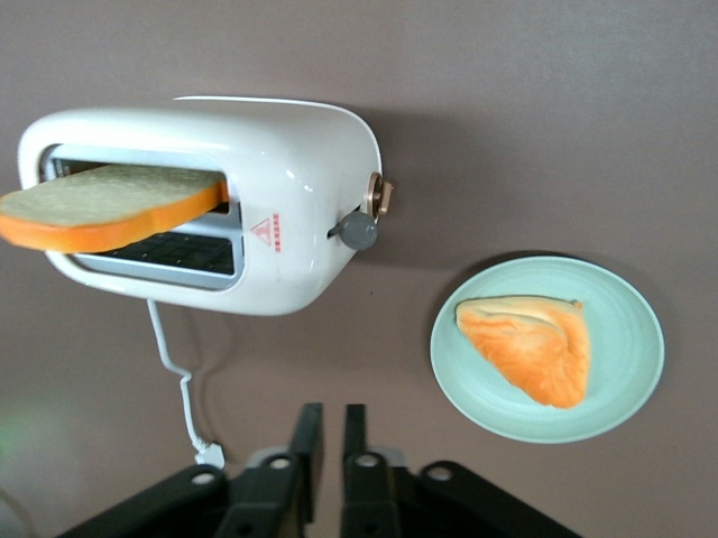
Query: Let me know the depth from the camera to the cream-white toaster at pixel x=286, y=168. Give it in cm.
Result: 24.3
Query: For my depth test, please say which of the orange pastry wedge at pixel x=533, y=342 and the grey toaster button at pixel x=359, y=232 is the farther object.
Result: orange pastry wedge
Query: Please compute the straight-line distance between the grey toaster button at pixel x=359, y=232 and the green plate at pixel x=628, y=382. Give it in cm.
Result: 30.3
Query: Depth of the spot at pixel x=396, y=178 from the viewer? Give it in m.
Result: 0.388
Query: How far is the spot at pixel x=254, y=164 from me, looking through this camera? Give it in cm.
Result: 24.3
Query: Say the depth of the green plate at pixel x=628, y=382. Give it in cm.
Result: 39.3
